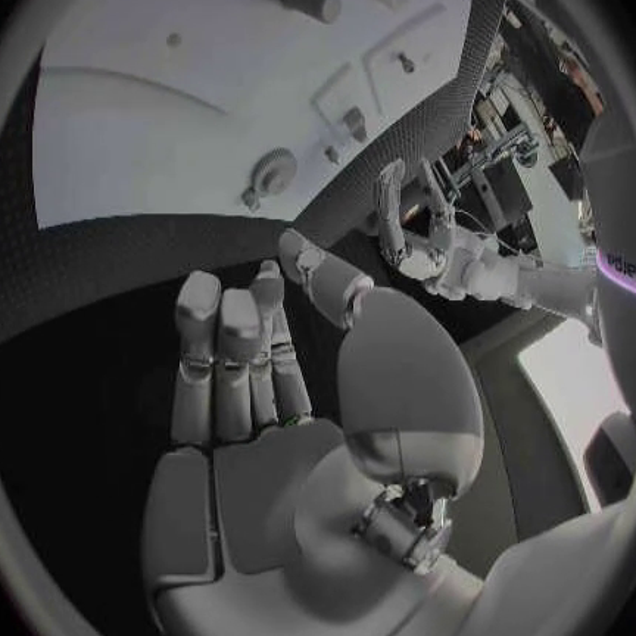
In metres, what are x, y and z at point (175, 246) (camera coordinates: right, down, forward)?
(-0.193, -0.076, 0.218)

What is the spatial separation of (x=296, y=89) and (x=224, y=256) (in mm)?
265

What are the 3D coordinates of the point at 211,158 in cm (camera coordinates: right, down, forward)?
(-10.2, -12.1, 14.7)

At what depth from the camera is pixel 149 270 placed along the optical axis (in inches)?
8.36

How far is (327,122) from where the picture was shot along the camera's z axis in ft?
0.627

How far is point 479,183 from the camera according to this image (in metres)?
0.863

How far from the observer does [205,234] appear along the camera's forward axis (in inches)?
9.59

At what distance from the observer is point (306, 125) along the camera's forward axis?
18.1 centimetres

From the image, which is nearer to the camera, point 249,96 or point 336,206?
point 249,96

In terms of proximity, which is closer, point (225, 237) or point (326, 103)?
point (326, 103)

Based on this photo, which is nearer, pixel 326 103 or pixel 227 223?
pixel 326 103

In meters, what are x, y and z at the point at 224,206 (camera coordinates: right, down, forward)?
(-0.121, -0.115, 0.222)

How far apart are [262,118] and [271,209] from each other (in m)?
0.159

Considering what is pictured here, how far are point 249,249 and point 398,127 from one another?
0.343 m

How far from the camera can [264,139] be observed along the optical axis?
0.546ft

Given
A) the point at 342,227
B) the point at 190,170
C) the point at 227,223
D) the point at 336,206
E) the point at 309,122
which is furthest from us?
the point at 342,227

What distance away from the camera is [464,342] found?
91.80 inches

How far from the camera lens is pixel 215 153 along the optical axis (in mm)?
146

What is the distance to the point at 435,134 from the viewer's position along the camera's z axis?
35.6 centimetres

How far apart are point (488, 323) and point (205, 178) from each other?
314.0cm

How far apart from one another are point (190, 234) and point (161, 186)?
0.095 m

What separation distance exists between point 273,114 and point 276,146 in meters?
0.041

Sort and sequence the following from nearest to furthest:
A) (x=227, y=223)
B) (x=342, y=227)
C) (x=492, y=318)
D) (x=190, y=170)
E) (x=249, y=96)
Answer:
(x=249, y=96) → (x=190, y=170) → (x=227, y=223) → (x=342, y=227) → (x=492, y=318)
